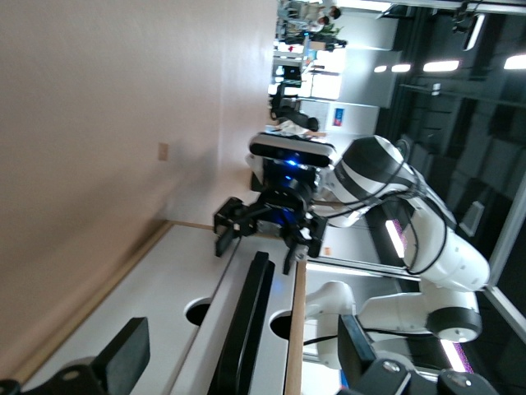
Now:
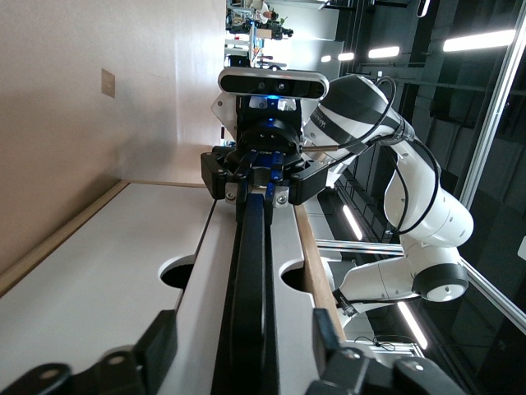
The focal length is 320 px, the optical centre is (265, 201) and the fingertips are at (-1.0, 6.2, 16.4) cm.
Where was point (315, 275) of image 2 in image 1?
[294, 326]
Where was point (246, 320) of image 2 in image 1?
[229, 360]
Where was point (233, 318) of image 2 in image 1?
[222, 358]
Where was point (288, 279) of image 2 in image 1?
[277, 325]
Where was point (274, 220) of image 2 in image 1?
[277, 270]
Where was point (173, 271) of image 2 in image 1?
[195, 308]
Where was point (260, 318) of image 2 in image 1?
[238, 360]
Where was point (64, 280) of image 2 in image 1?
[123, 309]
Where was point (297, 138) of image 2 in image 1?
[309, 194]
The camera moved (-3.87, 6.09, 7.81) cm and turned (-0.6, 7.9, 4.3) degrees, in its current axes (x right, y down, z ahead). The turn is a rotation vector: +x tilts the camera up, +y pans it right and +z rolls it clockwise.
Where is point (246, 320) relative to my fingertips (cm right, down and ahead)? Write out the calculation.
Match in image 1: (229, 360)
Lens distortion: small
Without the rotation = (229, 360) rotated by (0.6, -7.9, -4.3) degrees = (196, 363)
Disparity in x = 196 − 246 = -50 px
Pixels from centre = 196 − 265 = -69 px
Depth = (focal length × move right − pixels from centre × move ahead) / disparity = (320 × (-3.87) − (-69) × 7.81) / (-50) = (-1238.4 − (-538.89)) / (-50) = -699.51 / (-50) = 14.0 cm
Right of the camera = (x − centre x) × depth / focal length = (246 − 265) × 14.0 / 320 = -0.8 cm
Down from the camera = (y − centre y) × depth / focal length = (320 − 201) × 14.0 / 320 = 5.2 cm
From the fingertips = (right, down, depth) − fingertips = (-0.8, 5.2, 14.0) − (-1.0, 6.2, 16.4) = (0.2, -1.0, -2.4) cm
Would closing now pinch that exact spot? maybe
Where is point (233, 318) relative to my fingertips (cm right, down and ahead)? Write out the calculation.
Match in image 1: (222, 358)
Lens distortion: small
Without the rotation = (222, 358) rotated by (0.6, -7.9, -4.3) degrees = (189, 362)
Disparity in x = 189 − 233 = -44 px
Pixels from centre = 189 − 265 = -76 px
Depth = (focal length × move right − pixels from centre × move ahead) / disparity = (320 × (-3.87) − (-76) × 7.81) / (-44) = (-1238.4 − (-593.56)) / (-44) = -644.84 / (-44) = 14.7 cm
Right of the camera = (x − centre x) × depth / focal length = (233 − 265) × 14.7 / 320 = -1.5 cm
Down from the camera = (y − centre y) × depth / focal length = (318 − 201) × 14.7 / 320 = 5.4 cm
From the fingertips = (right, down, depth) − fingertips = (-1.5, 5.4, 14.7) − (-1.0, 6.2, 16.4) = (-0.5, -0.8, -1.7) cm
Would closing now pinch that exact spot? yes
